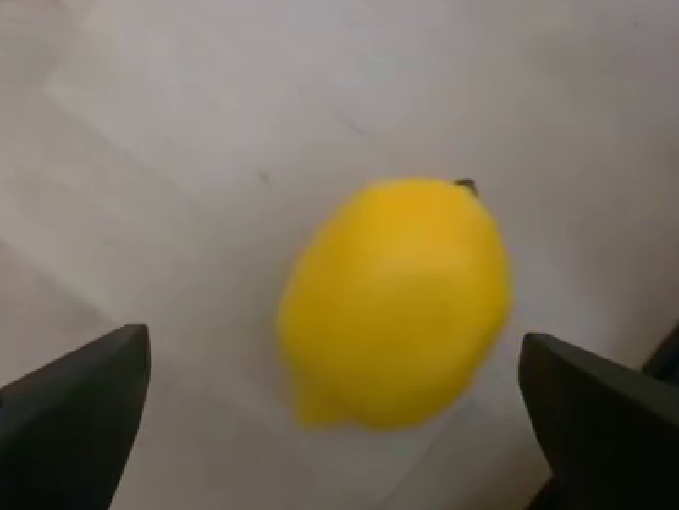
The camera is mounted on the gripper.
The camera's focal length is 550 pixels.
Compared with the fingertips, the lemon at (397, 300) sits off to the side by 1.4 centimeters to the right.
